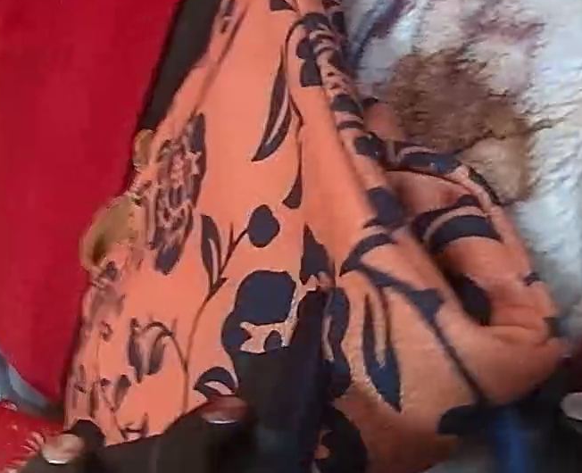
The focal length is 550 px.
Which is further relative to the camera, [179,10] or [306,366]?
[179,10]

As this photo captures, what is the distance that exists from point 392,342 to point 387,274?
12 millimetres

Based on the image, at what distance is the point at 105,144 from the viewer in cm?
57.6

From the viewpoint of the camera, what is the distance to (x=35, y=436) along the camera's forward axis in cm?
82.0

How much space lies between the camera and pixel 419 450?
0.092 metres

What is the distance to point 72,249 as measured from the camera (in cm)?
69.4

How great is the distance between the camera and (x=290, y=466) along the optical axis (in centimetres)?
8.1

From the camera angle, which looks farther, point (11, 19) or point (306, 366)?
point (11, 19)

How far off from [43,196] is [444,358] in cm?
68.5

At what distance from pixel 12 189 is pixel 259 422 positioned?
71.7cm

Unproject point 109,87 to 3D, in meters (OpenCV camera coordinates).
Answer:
(-0.193, -0.147, 0.534)

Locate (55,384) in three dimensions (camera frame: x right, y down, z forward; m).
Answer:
(-0.432, 0.275, 0.909)

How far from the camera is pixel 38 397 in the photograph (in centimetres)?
95.3

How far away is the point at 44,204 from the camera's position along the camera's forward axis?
674 mm

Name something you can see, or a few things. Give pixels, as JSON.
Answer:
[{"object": "garment", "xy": [286, 228]}]

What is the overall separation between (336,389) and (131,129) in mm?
503

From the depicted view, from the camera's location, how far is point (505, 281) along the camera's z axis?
9.1cm

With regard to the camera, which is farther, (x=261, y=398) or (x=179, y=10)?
(x=179, y=10)
